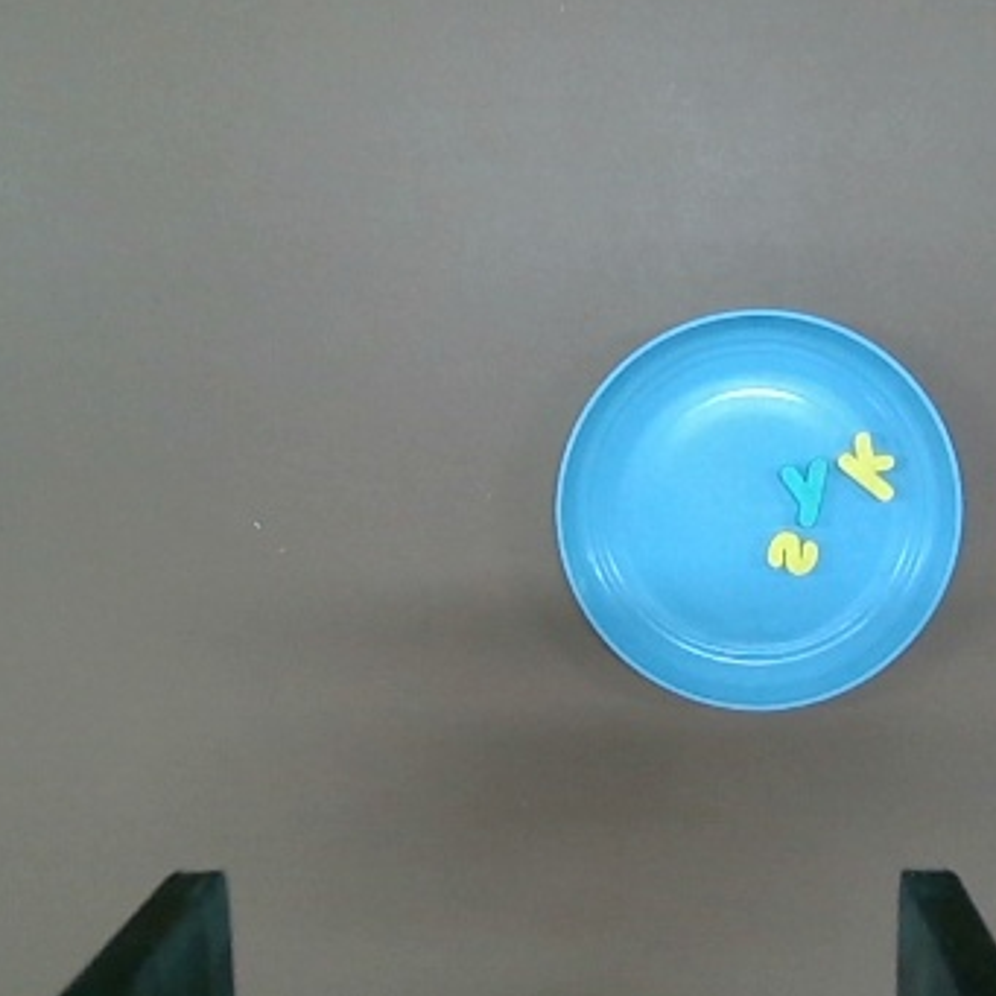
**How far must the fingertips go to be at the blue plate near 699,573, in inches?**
Approx. 16.2 in.

